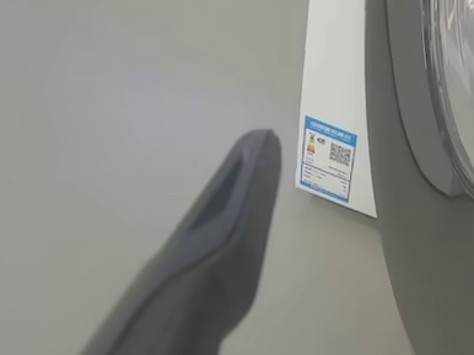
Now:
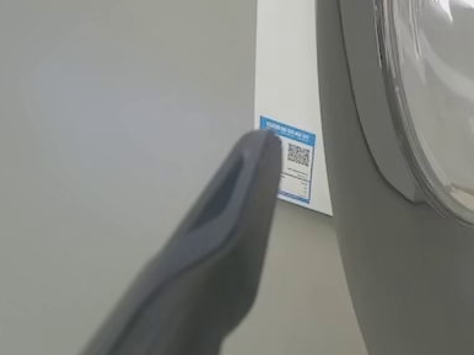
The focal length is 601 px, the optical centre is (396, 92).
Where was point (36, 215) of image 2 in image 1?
[90, 201]
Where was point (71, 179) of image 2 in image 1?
[124, 170]
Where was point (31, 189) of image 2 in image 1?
[86, 177]
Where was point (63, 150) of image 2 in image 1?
[117, 142]
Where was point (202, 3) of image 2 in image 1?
[249, 8]
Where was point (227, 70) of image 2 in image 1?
[272, 73]
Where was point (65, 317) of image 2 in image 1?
[115, 298]
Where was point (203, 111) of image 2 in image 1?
[248, 111]
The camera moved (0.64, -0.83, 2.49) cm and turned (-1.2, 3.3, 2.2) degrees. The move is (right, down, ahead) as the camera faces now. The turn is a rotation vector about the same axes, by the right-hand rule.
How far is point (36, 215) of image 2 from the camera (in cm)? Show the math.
Match in image 1: (90, 201)
Lens distortion: too large to triangulate
Depth ≈ 69.0 cm
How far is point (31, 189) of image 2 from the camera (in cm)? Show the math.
Match in image 1: (86, 177)
Lens distortion: too large to triangulate
Depth ≈ 71.9 cm
